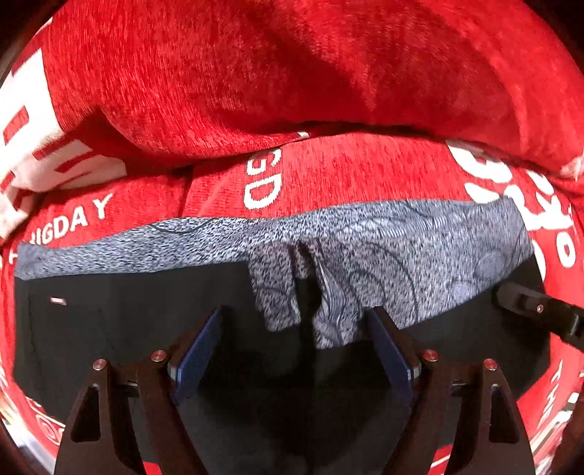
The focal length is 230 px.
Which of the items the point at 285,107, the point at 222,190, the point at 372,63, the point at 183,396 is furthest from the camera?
the point at 222,190

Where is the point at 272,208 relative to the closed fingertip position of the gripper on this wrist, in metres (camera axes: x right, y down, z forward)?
(-0.016, -0.065, 0.038)

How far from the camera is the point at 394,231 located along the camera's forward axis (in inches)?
4.98

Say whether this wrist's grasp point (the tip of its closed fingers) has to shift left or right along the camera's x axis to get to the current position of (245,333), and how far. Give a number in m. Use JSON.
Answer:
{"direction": "left", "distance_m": 0.028}

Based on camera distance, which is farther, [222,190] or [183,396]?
[222,190]

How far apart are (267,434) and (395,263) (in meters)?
0.125

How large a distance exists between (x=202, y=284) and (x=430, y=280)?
0.446 ft

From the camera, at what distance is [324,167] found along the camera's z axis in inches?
6.77

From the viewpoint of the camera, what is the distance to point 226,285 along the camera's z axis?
13.2 centimetres

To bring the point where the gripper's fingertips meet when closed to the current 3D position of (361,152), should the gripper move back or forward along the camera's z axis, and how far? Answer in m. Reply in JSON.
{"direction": "forward", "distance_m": 0.043}

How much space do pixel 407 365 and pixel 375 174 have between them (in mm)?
149

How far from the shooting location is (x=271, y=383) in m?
0.110

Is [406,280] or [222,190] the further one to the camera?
[222,190]

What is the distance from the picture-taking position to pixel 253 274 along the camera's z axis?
0.114 m

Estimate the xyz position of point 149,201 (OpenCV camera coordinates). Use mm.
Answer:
(-140, -46, 183)

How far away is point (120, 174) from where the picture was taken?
184 mm

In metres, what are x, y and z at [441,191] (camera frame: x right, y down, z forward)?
(0.135, -0.053, 0.171)

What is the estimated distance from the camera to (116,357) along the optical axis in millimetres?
115

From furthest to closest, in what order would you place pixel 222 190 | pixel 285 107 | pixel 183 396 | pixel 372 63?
pixel 222 190 > pixel 285 107 > pixel 372 63 > pixel 183 396

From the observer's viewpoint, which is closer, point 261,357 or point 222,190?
point 261,357

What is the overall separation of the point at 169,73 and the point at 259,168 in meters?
0.114

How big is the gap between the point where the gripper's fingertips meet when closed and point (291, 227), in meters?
0.048

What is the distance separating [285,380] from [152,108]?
0.197m

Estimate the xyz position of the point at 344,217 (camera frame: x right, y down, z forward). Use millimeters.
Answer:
(30, -19, 134)

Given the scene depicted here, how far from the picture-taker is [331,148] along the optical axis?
175 mm

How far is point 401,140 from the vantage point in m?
0.178
